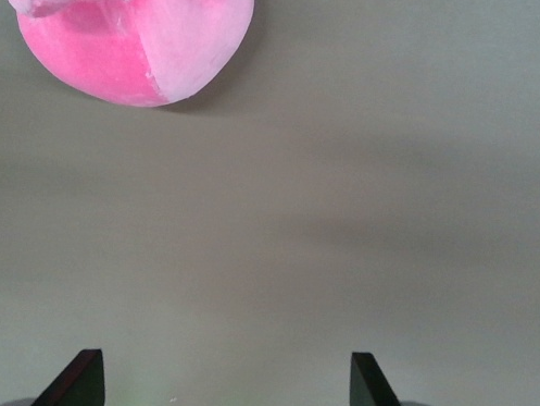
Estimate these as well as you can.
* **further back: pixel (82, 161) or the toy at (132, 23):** pixel (82, 161)
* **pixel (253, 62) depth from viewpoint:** 0.431 metres
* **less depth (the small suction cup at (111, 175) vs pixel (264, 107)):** no small suction cup in this image
